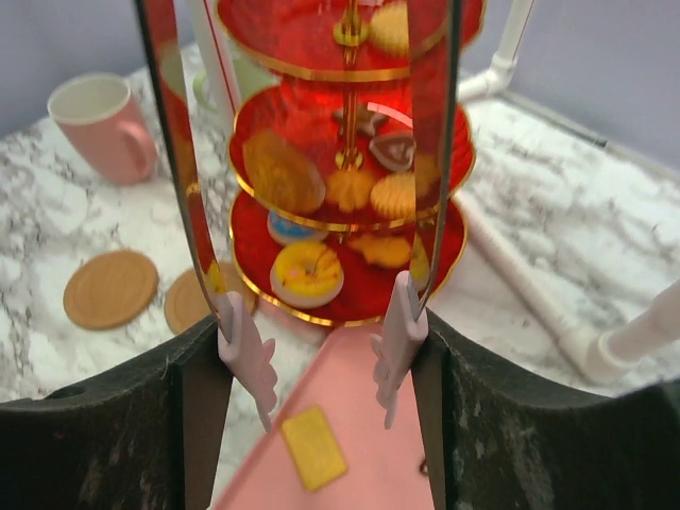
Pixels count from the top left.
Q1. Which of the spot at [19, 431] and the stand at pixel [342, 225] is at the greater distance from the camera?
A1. the stand at pixel [342, 225]

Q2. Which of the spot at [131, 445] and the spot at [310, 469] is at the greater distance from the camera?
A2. the spot at [310, 469]

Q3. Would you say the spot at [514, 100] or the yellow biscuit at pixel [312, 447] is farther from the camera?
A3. the spot at [514, 100]

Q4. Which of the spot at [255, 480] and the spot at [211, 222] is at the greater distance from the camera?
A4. the spot at [211, 222]

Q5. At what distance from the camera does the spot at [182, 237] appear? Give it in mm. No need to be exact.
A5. around 454 millimeters

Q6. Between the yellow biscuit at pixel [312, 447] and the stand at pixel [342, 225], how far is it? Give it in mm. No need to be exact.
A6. around 179 millimeters

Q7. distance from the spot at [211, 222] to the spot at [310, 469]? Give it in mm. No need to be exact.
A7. around 278 millimeters

